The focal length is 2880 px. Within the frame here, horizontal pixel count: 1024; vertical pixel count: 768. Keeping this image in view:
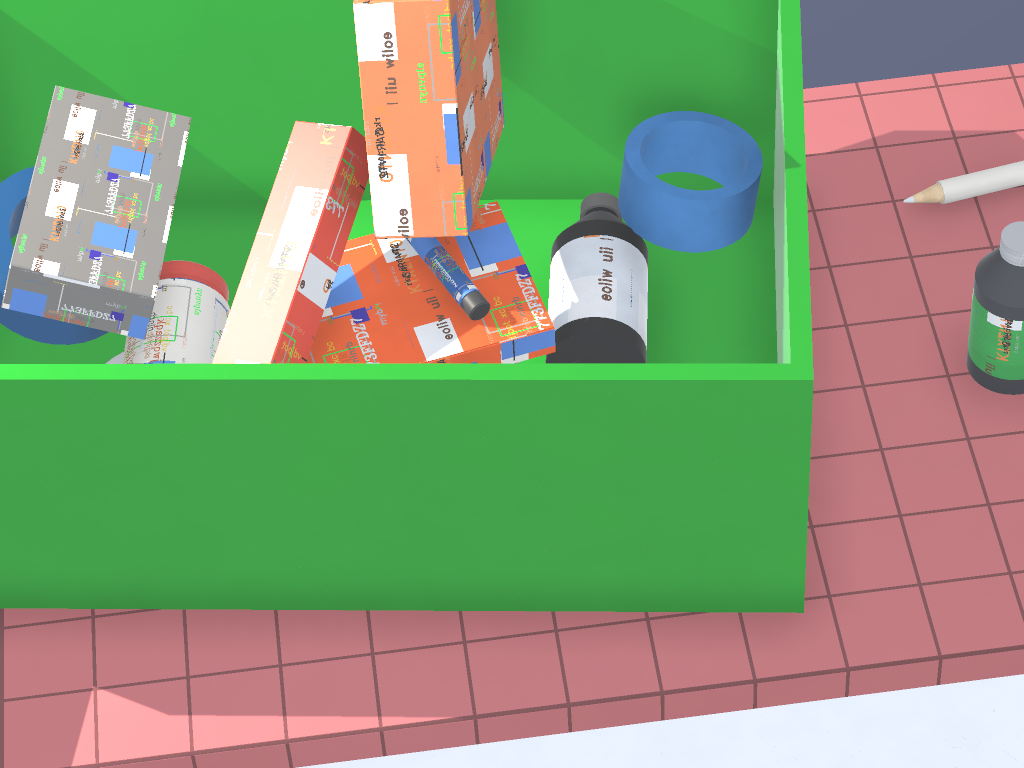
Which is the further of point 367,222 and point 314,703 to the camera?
point 367,222

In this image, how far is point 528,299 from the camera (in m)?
1.859

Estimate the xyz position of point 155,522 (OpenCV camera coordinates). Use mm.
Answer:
(-226, 88, 1823)

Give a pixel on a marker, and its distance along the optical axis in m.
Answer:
[451, 276], 1.853 m

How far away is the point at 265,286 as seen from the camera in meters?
1.811

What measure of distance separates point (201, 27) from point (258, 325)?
31.7cm

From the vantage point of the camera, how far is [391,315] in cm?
185.5

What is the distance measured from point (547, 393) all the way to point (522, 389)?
15 millimetres

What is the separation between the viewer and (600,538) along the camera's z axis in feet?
5.954

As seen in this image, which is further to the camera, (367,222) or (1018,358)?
(367,222)

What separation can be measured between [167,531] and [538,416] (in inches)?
10.39

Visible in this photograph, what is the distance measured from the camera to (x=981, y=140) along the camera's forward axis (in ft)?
7.084

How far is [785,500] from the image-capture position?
1.780 m

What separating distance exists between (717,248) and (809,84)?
419mm

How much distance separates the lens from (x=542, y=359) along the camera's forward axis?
202.2 centimetres

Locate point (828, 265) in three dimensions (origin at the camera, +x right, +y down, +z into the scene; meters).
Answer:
(0.228, -0.085, 2.076)

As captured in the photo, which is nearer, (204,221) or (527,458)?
(527,458)

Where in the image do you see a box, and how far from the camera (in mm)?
(98, 213), 1848 mm

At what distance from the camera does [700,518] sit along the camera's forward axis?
5.893ft
